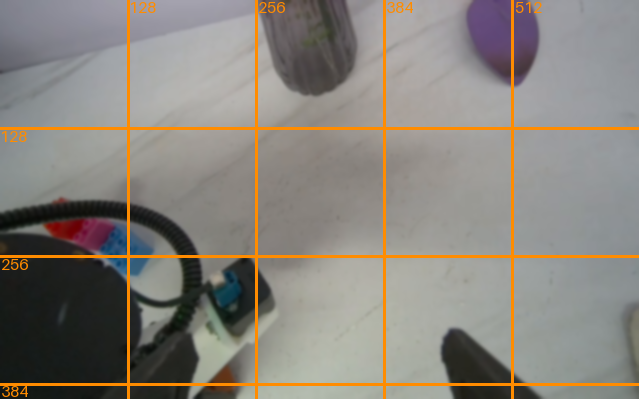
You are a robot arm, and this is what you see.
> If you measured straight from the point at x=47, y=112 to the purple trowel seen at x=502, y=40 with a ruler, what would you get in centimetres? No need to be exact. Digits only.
68
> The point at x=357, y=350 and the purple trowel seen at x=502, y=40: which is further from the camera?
purple trowel seen at x=502, y=40
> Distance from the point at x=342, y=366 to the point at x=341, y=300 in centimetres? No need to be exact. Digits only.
5
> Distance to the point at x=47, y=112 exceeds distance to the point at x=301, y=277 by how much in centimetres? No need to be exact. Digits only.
18
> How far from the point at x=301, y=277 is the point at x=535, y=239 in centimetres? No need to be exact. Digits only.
21
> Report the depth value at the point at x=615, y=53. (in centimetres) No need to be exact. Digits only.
26
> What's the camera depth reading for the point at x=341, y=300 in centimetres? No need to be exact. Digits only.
25
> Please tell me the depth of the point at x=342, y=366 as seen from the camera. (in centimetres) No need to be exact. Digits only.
23
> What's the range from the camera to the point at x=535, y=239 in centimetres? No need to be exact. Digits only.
23
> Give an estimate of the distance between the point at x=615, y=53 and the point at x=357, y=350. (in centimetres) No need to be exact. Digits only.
36
